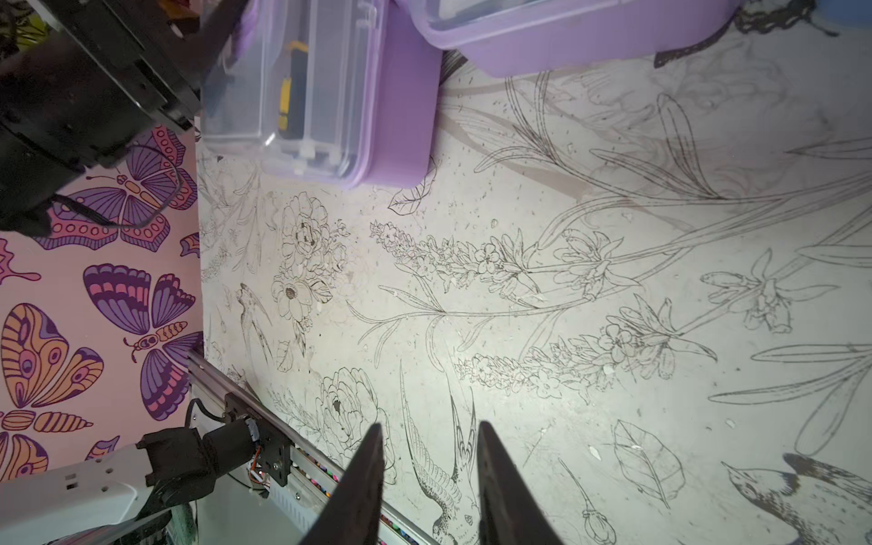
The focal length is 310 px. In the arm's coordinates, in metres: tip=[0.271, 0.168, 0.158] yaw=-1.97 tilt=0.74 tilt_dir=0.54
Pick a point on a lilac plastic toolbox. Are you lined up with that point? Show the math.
Lilac plastic toolbox: at (516, 37)
Spot straight below the gripper: (557, 335)
Gap right in the image ~ -0.010 m
Gap up in the image ~ 0.162 m
Image right, in the arm's axes = (cos(yaw), sin(yaw)) = (cos(-1.97), sin(-1.97)) = (-0.389, -0.921)
Image up, in the arm's axes = (-sin(yaw), cos(yaw)) = (0.921, -0.389)
Move = gap right * image right + gap up * image up = -0.010 * (-0.389, -0.921) + 0.162 * (0.921, -0.389) = (0.153, -0.054) m
Target = tip + move = (0.271, 0.168) + (0.153, -0.054) = (0.424, 0.114) m
Distance to move = sqrt(0.153**2 + (-0.054)**2) = 0.162 m
Lined up (within 0.02 m)? 0.162 >= 0.02, so no
